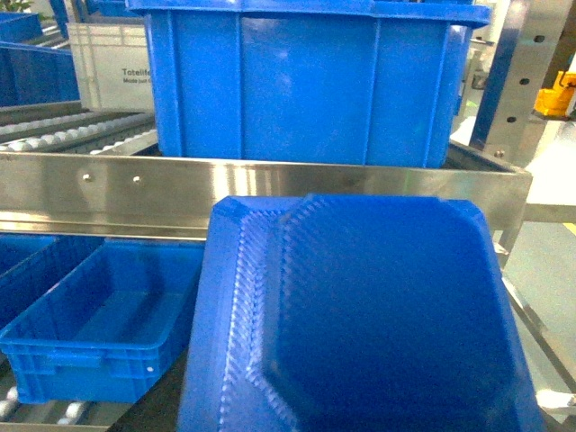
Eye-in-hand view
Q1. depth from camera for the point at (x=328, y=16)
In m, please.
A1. 0.344 meters

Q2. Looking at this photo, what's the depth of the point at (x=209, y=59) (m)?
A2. 0.366 meters

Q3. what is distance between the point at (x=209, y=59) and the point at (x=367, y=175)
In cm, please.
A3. 20.2 centimeters

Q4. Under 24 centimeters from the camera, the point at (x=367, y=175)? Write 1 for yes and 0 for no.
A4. 0

